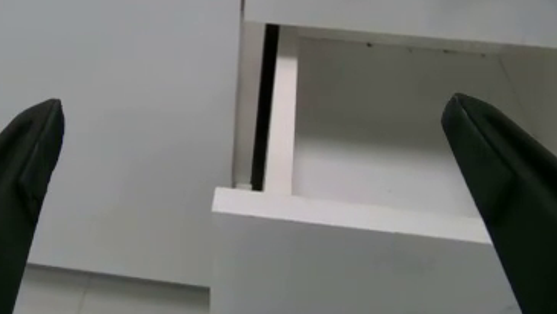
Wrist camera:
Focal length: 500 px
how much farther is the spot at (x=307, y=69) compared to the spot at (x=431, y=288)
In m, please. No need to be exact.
Roughly 0.33 m.
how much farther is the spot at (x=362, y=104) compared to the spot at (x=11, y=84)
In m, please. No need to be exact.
Roughly 0.16 m.
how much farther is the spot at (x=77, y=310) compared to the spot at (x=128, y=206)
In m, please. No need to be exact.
Roughly 0.13 m.
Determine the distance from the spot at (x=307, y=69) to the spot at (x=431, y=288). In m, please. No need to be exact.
Just about 0.39 m.
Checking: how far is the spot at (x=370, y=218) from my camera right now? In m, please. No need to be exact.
Maybe 0.29 m.
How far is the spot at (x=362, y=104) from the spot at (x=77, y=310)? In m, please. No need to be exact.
My estimate is 0.49 m.
